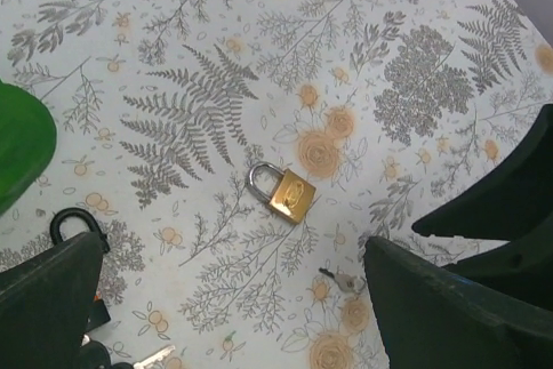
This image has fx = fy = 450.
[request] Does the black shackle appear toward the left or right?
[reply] left
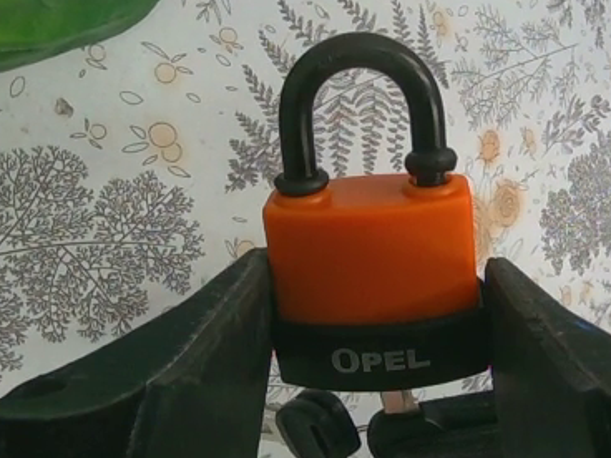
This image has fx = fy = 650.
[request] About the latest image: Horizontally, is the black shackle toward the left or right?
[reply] right
